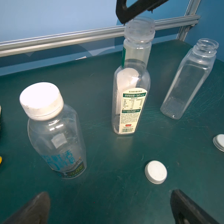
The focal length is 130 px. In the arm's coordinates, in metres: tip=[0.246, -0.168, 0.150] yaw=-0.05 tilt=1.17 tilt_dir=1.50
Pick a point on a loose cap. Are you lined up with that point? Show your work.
Loose cap: at (155, 171)
Where the gripper would land if lowered straight down: (106, 215)
Gap right in the image: about 0.092 m
Gap up in the image: about 0.062 m
Image right, in the arm's axes = (cos(yaw), sin(yaw)) = (cos(-0.05), sin(-0.05)) = (0.999, -0.050)
Image up, in the arm's axes = (-sin(yaw), cos(yaw)) = (0.050, 0.999)
Move = gap right * image right + gap up * image up = 0.092 * (0.999, -0.050) + 0.062 * (0.050, 0.999) = (0.095, 0.057) m
Target = tip + move = (0.246, -0.168) + (0.095, 0.057) = (0.341, -0.111) m
Distance to move = sqrt(0.095^2 + 0.057^2) = 0.111 m
Lined up (within 0.02 m)? 0.111 >= 0.02, so no
